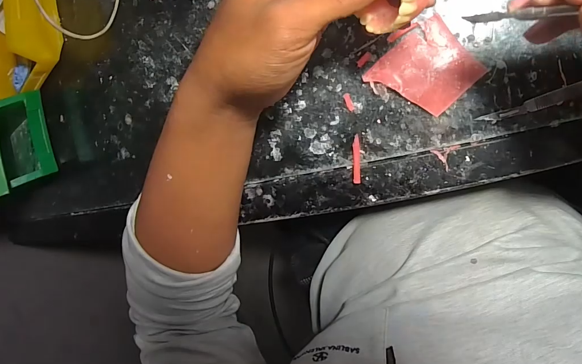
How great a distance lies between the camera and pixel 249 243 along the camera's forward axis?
1176 mm

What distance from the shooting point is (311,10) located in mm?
146

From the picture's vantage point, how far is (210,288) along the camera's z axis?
28.2cm

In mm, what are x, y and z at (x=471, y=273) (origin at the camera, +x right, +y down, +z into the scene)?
(150, 84, 268)

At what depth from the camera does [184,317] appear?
293 mm

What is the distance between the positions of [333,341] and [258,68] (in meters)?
0.23

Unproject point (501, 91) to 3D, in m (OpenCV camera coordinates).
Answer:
(0.152, -0.065, 0.218)

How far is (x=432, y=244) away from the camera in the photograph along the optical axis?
0.29 meters

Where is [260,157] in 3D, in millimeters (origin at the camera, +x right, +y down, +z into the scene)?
(-25, -19, 291)

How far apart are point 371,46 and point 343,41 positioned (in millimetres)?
21

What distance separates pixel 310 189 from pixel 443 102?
126mm

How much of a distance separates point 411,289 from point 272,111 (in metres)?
0.19

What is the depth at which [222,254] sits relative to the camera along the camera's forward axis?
28.3 centimetres

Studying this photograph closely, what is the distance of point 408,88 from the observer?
0.23 meters

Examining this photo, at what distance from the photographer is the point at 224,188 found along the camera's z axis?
0.814ft

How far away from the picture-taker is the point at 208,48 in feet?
0.56
